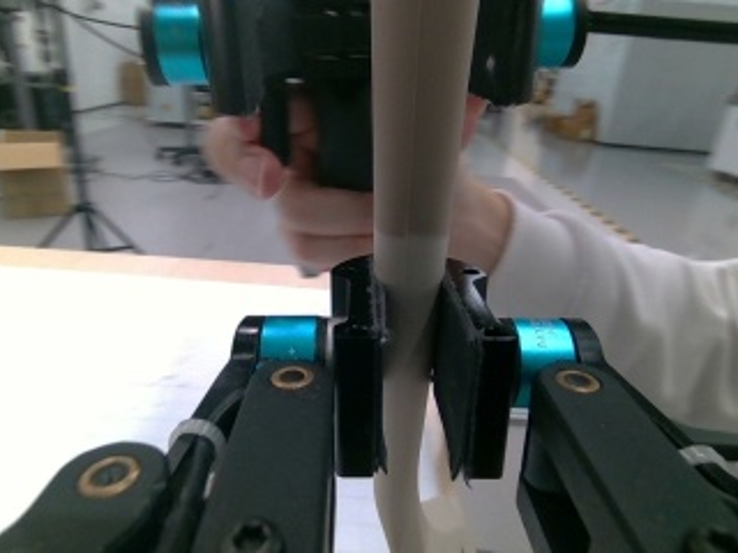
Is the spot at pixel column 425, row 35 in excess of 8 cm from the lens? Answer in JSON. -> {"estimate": false}
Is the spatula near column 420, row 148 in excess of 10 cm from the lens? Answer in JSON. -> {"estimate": false}
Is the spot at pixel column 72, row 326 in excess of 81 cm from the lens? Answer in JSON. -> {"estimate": false}
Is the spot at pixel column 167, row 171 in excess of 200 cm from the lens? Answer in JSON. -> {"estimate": true}
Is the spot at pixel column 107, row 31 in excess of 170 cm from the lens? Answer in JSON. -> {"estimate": true}
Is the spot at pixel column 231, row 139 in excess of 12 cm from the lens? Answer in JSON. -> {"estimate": true}
